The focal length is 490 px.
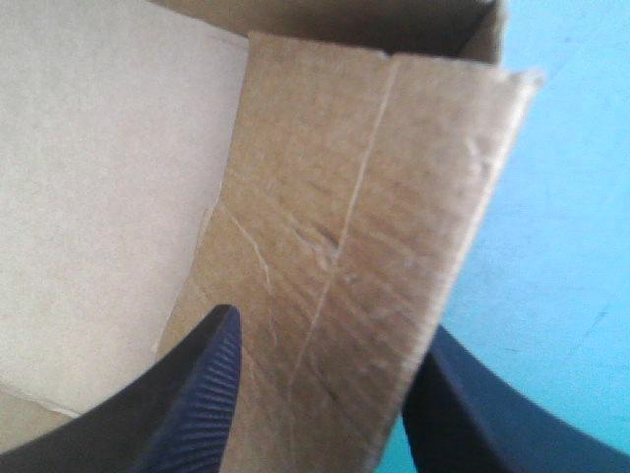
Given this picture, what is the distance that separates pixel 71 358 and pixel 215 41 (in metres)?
0.143

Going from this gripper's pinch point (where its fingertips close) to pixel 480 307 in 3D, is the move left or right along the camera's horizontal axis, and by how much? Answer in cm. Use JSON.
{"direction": "right", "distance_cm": 6.6}

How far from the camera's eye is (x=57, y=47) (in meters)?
0.186

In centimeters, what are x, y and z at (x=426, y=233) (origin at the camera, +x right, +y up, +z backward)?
(2.2, -0.4, -9.3)

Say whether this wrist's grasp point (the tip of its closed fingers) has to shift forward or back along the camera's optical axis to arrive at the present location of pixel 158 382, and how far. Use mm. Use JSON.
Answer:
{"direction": "back", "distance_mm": 40}

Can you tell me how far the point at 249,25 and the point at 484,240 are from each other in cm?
12.1

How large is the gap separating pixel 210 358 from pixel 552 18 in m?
0.167

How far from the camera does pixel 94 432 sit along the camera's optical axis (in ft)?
0.222

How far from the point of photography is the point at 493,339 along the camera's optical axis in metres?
0.199

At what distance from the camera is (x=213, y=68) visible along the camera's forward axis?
7.28 inches

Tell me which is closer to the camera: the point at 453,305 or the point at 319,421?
the point at 319,421

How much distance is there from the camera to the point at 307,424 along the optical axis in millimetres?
117

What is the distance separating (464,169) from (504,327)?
133 mm

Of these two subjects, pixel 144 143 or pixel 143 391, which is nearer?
pixel 143 391

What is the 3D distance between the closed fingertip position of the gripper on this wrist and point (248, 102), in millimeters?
92

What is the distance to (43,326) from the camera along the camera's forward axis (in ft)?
0.674

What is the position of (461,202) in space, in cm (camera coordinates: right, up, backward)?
(2.7, 0.2, -8.8)

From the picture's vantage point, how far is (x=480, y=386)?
84 millimetres

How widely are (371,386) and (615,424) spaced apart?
15.8 cm

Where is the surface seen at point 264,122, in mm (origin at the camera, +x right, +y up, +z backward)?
(-16, 30, -160)

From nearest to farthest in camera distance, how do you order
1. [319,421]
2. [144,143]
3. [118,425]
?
1. [118,425]
2. [319,421]
3. [144,143]

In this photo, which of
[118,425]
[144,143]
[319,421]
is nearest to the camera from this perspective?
[118,425]

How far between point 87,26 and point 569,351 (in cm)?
22.7

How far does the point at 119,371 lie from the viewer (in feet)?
0.680

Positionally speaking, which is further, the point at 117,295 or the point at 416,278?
the point at 117,295

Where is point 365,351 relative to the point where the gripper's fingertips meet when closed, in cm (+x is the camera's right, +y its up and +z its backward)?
(1.0, 0.3, 1.9)

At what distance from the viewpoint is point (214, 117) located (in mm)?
187
